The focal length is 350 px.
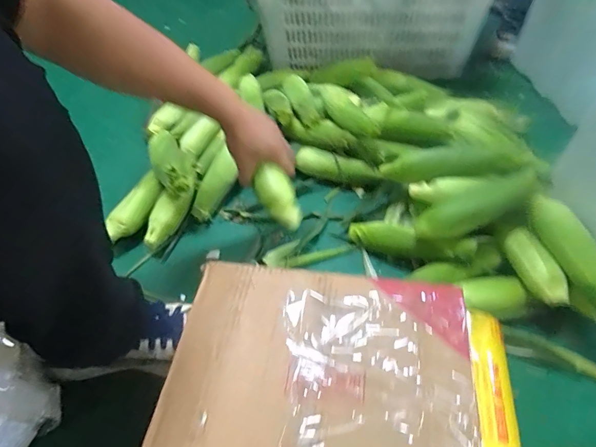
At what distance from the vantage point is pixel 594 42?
905 mm

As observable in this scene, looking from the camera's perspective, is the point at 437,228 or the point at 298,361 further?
the point at 437,228

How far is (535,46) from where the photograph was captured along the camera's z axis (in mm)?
1066

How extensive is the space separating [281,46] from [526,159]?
67.4cm

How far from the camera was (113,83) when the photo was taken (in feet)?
1.540

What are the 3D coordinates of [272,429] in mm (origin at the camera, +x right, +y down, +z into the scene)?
(-22, 186, 307)

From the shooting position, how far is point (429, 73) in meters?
0.928

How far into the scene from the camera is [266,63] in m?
1.012

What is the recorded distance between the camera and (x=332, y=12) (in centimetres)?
86.2

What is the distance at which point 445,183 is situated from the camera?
1.988 ft

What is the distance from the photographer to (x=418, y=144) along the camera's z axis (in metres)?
0.698

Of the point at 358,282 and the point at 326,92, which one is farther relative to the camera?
the point at 326,92

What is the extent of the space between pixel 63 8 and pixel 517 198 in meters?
0.627

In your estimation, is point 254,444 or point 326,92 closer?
point 254,444

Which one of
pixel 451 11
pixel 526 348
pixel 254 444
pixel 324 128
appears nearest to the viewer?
pixel 254 444

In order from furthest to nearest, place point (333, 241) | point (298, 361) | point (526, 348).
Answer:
point (333, 241), point (526, 348), point (298, 361)

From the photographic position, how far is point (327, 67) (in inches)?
37.72

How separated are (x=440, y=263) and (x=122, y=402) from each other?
0.554m

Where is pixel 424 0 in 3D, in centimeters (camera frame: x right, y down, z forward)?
(30.0, -51.8, 83.8)

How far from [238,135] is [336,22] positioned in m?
0.541

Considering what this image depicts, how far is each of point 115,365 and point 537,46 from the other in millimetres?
1359

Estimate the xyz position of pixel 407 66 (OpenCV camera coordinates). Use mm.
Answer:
(296, -414, 945)

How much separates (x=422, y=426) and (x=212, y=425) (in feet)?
0.628
